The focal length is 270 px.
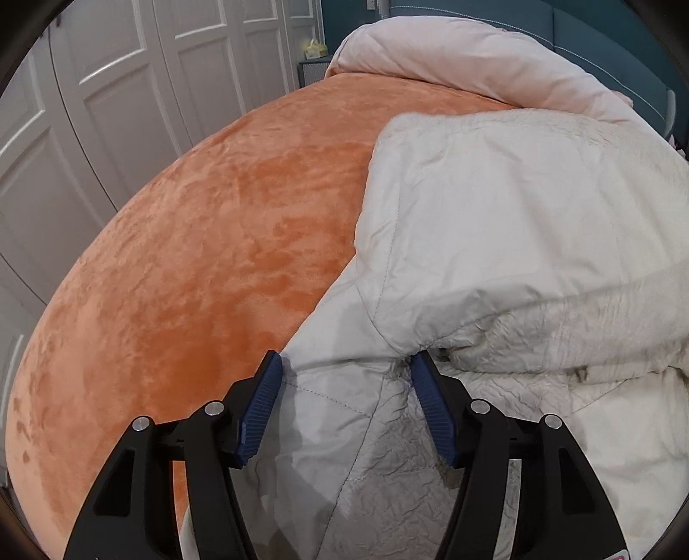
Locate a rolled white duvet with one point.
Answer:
(465, 56)

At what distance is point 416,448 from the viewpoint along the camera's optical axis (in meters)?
0.081

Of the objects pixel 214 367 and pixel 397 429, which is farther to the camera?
pixel 214 367

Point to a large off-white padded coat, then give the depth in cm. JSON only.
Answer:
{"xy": [495, 241], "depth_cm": 9.4}

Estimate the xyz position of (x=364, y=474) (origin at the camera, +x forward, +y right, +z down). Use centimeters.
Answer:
(7.6, 0.6, 6.4)

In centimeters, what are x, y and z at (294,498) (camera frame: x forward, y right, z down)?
(7.2, -1.8, 7.4)

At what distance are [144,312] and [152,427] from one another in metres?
0.117

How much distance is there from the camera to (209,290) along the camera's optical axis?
0.494ft

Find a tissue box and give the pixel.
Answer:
(315, 49)

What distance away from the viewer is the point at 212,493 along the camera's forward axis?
0.131 ft

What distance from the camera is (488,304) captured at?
0.086 metres

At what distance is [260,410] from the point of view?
0.080 m

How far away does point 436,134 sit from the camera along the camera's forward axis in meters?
0.144

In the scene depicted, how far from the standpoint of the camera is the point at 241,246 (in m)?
0.172

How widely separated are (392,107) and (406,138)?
28.4cm

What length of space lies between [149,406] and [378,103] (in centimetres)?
48.6

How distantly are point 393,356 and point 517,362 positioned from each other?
54 mm

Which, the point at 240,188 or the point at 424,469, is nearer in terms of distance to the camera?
the point at 424,469

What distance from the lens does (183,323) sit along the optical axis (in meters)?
0.137

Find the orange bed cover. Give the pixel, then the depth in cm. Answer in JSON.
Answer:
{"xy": [206, 267], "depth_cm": 16.1}

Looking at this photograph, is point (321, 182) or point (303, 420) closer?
point (303, 420)
